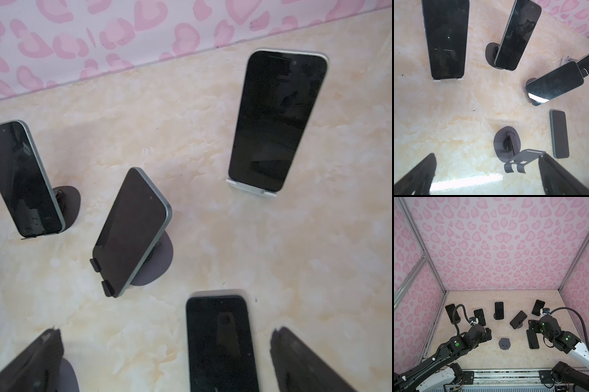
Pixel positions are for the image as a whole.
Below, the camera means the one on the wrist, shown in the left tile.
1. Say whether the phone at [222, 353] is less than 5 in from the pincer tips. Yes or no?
No
